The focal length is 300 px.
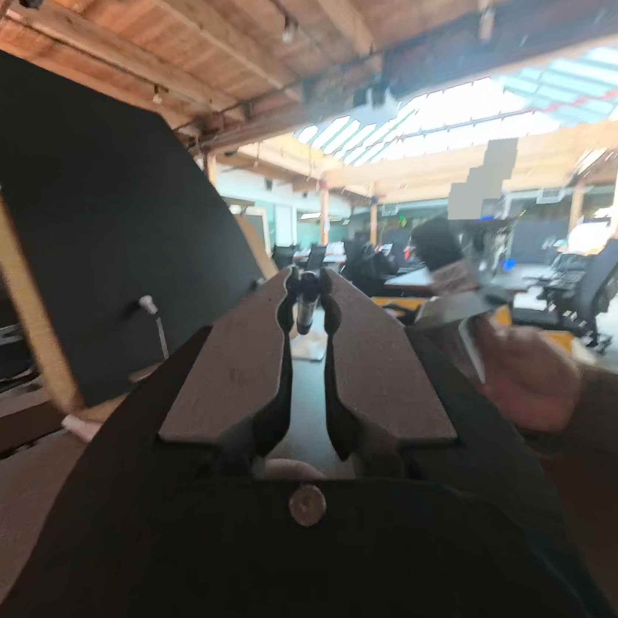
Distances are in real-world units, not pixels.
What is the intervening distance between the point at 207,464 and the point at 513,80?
20.021 feet

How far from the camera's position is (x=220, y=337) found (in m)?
0.092

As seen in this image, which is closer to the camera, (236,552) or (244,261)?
(236,552)

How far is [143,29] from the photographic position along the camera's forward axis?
329.7cm

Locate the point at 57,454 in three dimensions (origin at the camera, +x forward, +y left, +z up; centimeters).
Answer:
(32.4, 26.6, -15.3)

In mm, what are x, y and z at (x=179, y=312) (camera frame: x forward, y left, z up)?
(330, 143, -3)

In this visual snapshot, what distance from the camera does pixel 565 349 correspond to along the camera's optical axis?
0.348m

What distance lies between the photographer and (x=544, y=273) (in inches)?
152.42

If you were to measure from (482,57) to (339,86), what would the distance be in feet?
6.044

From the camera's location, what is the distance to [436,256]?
0.292 m

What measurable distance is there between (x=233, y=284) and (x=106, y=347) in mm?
184

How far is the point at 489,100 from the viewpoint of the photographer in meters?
4.554

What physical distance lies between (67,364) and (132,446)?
0.758ft

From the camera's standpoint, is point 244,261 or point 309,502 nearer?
point 309,502

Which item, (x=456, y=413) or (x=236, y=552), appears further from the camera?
(x=456, y=413)

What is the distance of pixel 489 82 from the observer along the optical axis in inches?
166.96

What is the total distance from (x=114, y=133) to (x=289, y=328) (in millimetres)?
455

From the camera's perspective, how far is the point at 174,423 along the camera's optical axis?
6.8 centimetres

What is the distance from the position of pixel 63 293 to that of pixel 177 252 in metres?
0.136

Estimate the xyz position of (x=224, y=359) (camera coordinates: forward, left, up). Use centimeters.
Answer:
(8.4, 2.3, -1.4)

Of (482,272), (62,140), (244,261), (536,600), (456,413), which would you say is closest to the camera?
(536,600)

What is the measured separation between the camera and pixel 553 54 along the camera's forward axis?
305.3 cm

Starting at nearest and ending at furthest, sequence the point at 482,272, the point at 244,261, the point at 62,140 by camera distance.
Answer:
the point at 482,272 → the point at 62,140 → the point at 244,261
